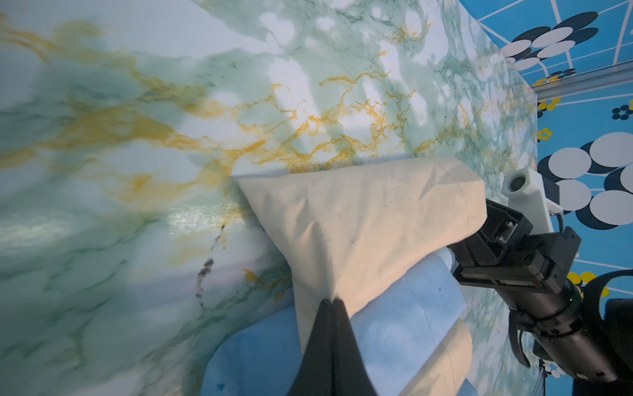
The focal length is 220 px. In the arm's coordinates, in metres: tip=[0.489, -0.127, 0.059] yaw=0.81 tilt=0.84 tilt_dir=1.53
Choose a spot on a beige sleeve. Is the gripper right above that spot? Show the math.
Beige sleeve: at (440, 377)
Spot straight below the gripper: (281, 284)
Gap right in the picture: about 0.096 m
Gap up in the picture: about -0.069 m
Picture right, in the arm's axes = (cos(yaw), sin(yaw)) = (cos(0.81), sin(0.81)) = (0.689, 0.724)
Picture up, in the arm's axes = (-sin(yaw), cos(yaw)) = (-0.724, 0.689)
Move = gap right * picture right + gap up * picture up = 0.096 * (0.689, 0.724) + (-0.069) * (-0.724, 0.689) = (0.116, 0.022) m
Target = tip + move = (0.489, -0.127) + (0.116, 0.022) = (0.605, -0.105) m
Length of the move = sqrt(0.116^2 + 0.022^2) = 0.118 m
Lined up (within 0.02 m)? 0.118 >= 0.02, so no
